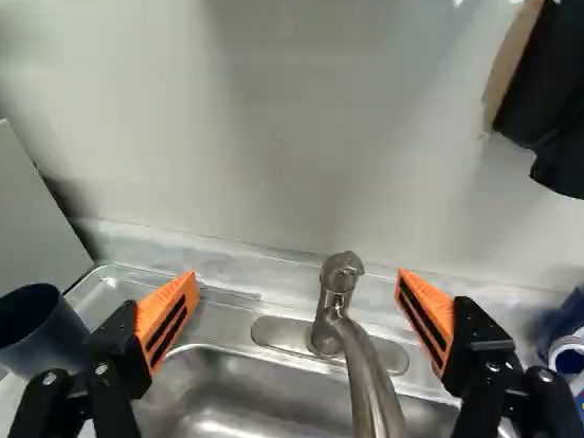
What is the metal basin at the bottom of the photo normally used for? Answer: Washing things
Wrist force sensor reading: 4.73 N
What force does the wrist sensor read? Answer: 4.73 N
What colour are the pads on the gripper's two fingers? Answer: Orange with black stripes
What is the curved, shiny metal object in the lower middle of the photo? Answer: It is a faucet.
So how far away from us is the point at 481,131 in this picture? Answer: approx. 29.1 centimetres
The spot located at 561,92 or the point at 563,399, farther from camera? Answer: the spot located at 561,92
